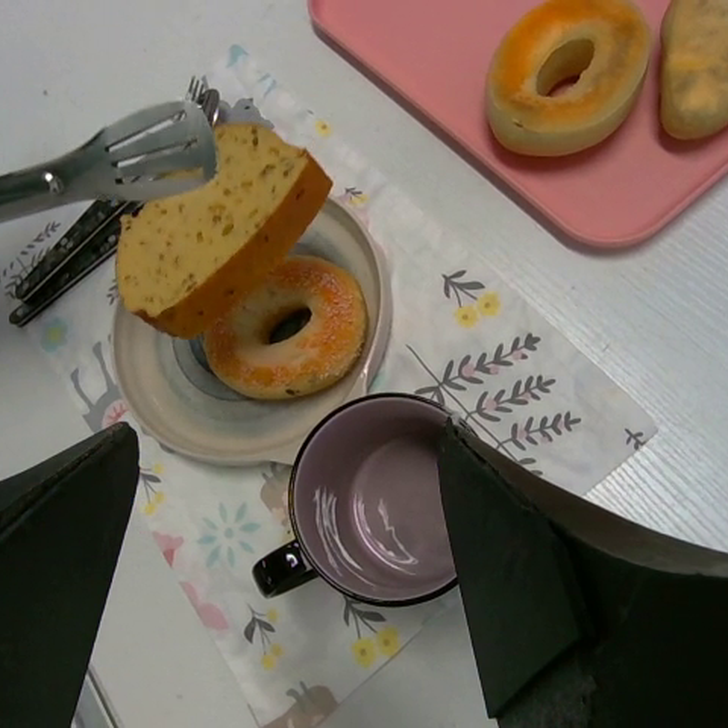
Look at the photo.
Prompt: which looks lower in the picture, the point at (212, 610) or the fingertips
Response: The point at (212, 610).

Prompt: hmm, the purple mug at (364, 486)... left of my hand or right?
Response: Right.

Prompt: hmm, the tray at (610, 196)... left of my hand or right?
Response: Right.

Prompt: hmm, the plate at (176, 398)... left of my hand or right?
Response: Left.

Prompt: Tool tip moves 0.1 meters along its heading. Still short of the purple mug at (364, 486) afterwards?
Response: No.

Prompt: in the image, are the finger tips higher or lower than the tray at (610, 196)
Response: Lower.

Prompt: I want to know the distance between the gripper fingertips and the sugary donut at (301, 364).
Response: 17.9 centimeters.

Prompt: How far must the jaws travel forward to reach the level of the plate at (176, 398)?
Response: 14.8 centimeters.

